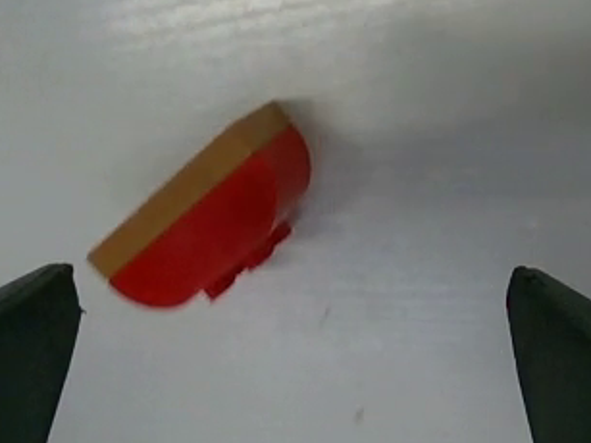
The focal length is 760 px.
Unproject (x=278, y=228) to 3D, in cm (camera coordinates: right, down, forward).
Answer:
(-0.5, 0.2, 22.1)

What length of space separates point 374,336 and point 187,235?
6.7 cm

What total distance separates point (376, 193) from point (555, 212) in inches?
1.94

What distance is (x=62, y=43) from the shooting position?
0.762 feet

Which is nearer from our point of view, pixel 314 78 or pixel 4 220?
pixel 314 78

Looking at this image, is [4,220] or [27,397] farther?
[4,220]

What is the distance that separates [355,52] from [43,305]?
110mm

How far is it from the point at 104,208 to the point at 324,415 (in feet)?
0.32

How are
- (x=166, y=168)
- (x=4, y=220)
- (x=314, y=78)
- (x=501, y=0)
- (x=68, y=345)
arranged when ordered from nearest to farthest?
(x=68, y=345) → (x=501, y=0) → (x=314, y=78) → (x=166, y=168) → (x=4, y=220)

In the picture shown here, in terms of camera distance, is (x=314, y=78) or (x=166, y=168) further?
(x=166, y=168)

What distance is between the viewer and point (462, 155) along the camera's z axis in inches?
8.01

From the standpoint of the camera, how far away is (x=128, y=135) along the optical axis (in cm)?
23.5

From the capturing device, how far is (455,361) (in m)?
0.22

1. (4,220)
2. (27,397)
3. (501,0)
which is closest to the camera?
(27,397)

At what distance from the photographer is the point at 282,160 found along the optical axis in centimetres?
19.7

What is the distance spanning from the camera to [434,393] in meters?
0.23

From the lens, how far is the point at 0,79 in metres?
0.24

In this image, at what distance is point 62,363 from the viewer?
0.15 meters

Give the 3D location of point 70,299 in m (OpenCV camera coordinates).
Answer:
(-0.044, 0.015, 0.151)

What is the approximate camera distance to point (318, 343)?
0.779 ft

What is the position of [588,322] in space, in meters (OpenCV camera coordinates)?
(0.043, 0.015, 0.111)

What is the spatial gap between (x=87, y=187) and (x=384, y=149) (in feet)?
0.33

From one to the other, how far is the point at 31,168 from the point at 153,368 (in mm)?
79
